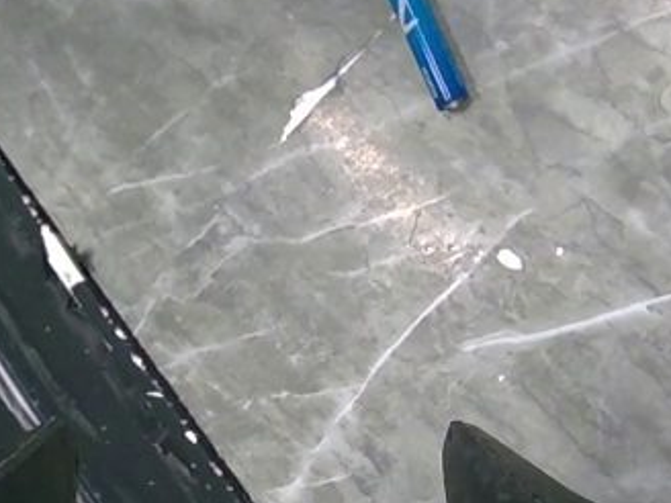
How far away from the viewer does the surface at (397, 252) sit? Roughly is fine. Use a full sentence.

The depth of the surface at (397, 252) is 273mm.

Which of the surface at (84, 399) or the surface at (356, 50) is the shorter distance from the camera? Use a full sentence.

Of the surface at (356, 50) and the surface at (84, 399), the one nearer the lens is the surface at (356, 50).

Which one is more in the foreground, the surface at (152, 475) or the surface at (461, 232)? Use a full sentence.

In the comparison between the surface at (152, 475) and the surface at (461, 232), the closer to the camera is the surface at (461, 232).

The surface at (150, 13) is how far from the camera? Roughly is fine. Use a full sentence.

The depth at the surface at (150, 13) is 310mm.

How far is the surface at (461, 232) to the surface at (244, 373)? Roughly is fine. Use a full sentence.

From the surface at (461, 232) to the surface at (244, 373) it is 98mm.

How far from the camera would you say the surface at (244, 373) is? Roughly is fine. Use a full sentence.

The image puts the surface at (244, 373) at a depth of 300mm.

